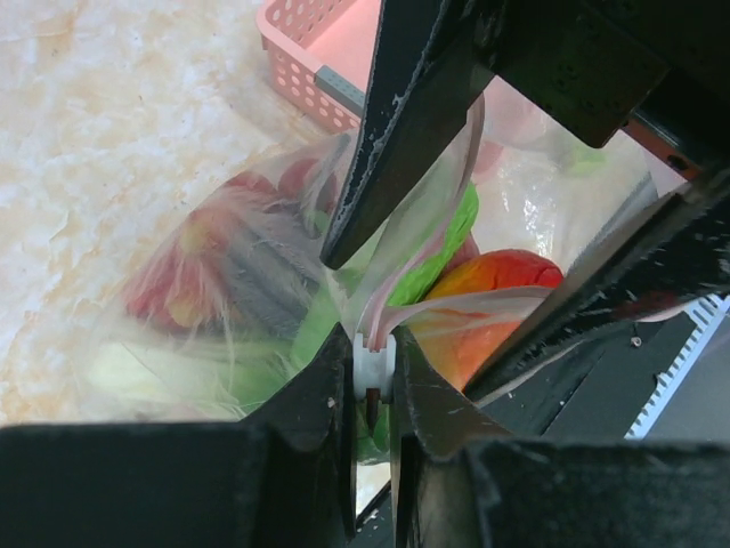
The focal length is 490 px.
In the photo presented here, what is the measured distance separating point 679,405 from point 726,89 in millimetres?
407

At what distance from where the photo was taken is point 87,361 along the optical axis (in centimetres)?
35.1

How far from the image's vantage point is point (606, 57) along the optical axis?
108 millimetres

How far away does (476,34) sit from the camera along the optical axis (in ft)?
0.359

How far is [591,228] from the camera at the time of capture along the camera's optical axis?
0.447 m

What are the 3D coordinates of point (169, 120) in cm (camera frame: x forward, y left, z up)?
(41.3, 16.4, 12.8)

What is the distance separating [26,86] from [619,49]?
0.458 metres

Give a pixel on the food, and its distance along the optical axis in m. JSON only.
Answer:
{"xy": [499, 275], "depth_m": 0.189}

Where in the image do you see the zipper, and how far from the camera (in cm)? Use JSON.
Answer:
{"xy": [374, 363], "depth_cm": 11.5}

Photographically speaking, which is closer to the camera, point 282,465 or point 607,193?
point 282,465

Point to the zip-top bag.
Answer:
[225,263]

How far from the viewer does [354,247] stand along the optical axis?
0.144 metres

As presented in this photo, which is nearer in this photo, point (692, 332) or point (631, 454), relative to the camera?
point (631, 454)

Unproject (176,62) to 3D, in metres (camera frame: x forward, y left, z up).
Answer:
(0.430, 0.165, 0.184)

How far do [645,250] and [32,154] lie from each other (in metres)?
0.440

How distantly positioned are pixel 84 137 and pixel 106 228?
0.269 feet

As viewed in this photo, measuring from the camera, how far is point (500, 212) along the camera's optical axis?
437mm

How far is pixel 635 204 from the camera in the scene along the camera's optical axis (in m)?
0.461

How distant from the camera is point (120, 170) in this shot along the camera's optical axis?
39.4cm

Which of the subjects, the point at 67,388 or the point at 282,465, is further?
the point at 67,388
